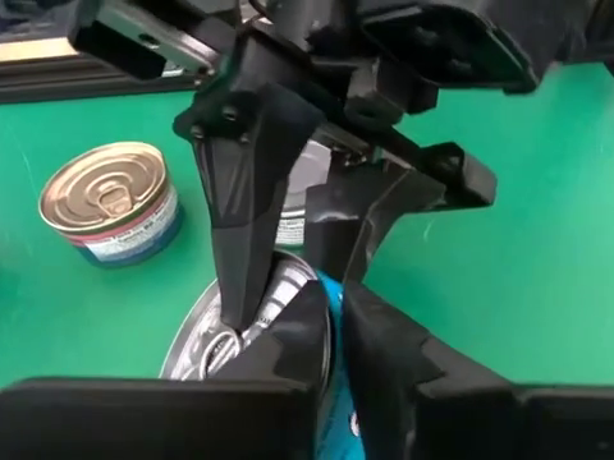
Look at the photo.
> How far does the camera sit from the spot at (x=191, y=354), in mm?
140 mm
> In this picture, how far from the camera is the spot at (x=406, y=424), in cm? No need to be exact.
6 cm
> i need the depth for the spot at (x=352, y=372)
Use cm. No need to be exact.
9 cm
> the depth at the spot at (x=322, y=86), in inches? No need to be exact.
6 in
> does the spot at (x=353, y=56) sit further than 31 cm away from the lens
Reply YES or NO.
NO
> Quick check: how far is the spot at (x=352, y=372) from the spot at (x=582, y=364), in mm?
180 mm
